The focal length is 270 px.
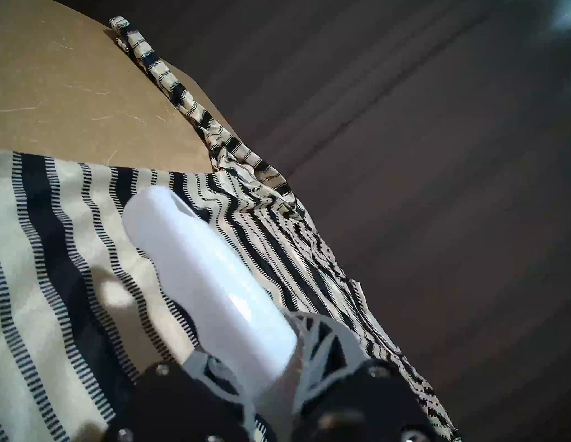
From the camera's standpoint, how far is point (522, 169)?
853mm

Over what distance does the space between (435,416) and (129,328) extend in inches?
17.29

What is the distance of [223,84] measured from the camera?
114.9 cm

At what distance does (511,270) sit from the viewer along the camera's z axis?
2.853ft

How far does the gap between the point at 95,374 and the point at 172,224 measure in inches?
2.51

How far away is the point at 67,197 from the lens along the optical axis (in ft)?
0.402

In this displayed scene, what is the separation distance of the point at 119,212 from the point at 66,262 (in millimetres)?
53

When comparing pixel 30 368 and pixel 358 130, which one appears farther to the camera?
pixel 358 130

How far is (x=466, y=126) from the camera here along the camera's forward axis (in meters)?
0.906

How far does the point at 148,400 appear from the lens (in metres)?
0.061

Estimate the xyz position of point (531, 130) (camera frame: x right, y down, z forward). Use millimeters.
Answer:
(884, -339, 836)

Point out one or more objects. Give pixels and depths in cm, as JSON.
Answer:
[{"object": "handle", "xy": [211, 274], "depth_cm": 8.9}]

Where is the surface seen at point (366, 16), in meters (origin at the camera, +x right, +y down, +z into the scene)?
(0.314, -0.790, 0.968)

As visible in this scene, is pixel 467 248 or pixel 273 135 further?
pixel 273 135

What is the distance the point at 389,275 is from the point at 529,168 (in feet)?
2.108

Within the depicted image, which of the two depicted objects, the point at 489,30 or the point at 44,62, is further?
the point at 489,30

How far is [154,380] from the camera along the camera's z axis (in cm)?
6.8

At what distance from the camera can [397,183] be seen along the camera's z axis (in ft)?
3.233
